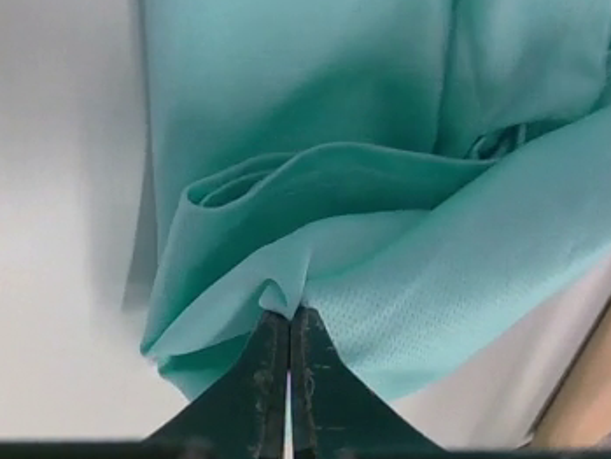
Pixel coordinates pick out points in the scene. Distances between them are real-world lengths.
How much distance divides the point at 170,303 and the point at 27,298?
0.130 ft

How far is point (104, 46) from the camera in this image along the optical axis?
0.503ft

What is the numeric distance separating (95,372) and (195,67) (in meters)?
0.10

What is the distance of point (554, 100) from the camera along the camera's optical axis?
0.778ft

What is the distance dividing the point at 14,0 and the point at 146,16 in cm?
2.9

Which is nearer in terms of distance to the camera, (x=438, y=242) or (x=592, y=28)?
(x=438, y=242)

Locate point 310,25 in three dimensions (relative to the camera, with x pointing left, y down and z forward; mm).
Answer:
(-1, -52, 174)

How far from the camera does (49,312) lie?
18.8cm

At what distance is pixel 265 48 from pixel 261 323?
0.07m

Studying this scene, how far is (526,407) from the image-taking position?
0.54 m

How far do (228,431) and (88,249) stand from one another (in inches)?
4.48

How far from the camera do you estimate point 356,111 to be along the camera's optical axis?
0.643 ft

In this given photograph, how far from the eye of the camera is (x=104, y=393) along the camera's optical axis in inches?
8.60

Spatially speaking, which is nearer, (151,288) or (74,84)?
(74,84)

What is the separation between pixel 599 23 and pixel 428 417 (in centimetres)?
25.4

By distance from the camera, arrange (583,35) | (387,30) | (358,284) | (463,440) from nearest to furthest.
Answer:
(358,284) → (387,30) → (583,35) → (463,440)

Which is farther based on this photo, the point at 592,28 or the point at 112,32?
the point at 592,28

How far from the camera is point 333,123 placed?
19.3 centimetres

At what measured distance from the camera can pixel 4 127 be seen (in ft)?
0.48

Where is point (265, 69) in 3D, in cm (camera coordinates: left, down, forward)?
(1.1, -4.1, 17.3)

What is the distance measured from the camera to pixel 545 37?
22.4 centimetres

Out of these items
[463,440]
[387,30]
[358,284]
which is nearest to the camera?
[358,284]

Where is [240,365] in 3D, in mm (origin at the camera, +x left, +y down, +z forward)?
(10, 21, 107)
